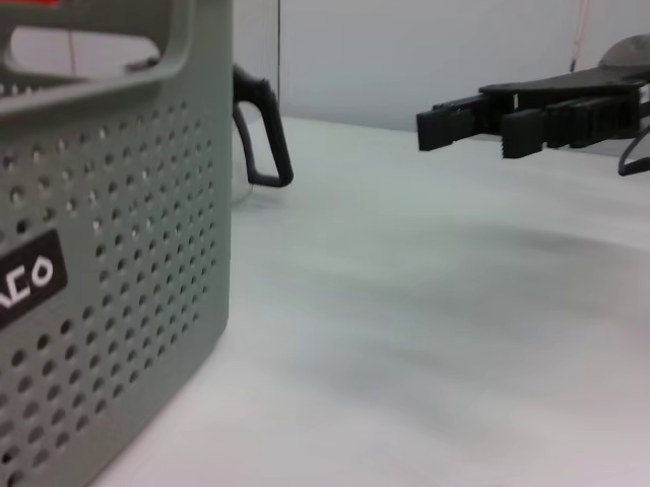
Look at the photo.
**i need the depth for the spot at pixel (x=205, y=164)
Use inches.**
11.0 in

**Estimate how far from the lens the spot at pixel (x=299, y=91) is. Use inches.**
35.3 in

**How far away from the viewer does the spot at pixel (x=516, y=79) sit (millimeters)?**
812 mm

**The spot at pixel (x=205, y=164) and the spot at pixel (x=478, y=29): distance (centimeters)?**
63.1 cm

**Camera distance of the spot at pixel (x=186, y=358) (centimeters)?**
29.7 cm

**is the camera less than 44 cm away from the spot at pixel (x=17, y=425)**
yes

